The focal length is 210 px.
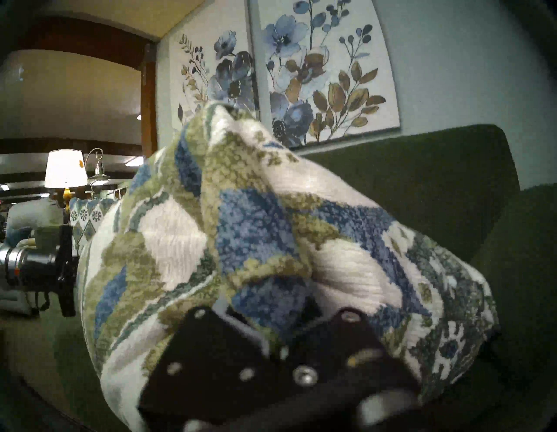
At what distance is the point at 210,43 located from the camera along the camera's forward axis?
1.279 metres

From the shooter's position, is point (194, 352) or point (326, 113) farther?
point (326, 113)

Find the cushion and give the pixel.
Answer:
[257,240]

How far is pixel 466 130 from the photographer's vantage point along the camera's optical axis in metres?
0.460

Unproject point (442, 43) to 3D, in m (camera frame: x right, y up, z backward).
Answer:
(0.705, 0.719, -0.670)

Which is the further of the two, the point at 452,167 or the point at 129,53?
the point at 129,53

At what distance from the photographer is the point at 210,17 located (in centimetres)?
125.6

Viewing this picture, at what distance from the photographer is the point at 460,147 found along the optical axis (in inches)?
17.61

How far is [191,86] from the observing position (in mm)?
1425

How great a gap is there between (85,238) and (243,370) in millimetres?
1373

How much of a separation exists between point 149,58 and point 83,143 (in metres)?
3.253

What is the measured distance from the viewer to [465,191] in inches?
16.48

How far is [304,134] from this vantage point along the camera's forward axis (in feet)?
3.390

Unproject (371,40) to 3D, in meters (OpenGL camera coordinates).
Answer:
(0.428, 0.769, -0.800)

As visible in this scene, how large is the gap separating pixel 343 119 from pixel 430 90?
0.387 m

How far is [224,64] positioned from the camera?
1238mm

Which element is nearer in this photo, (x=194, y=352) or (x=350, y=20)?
(x=194, y=352)

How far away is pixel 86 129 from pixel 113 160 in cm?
174.4
